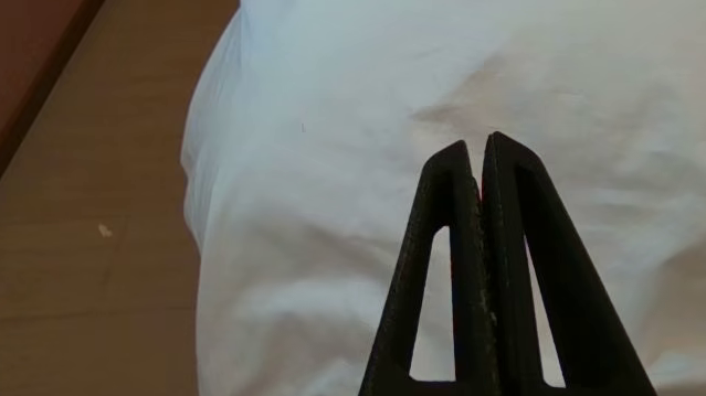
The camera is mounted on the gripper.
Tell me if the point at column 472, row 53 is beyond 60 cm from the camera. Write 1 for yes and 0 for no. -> 0
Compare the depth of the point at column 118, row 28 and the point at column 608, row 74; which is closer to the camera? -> the point at column 608, row 74
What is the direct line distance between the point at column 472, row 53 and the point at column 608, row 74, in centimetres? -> approximately 7 cm
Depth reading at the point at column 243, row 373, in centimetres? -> approximately 47 cm
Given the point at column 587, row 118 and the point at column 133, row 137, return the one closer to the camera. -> the point at column 587, row 118
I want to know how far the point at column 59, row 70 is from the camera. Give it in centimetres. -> approximately 155 cm
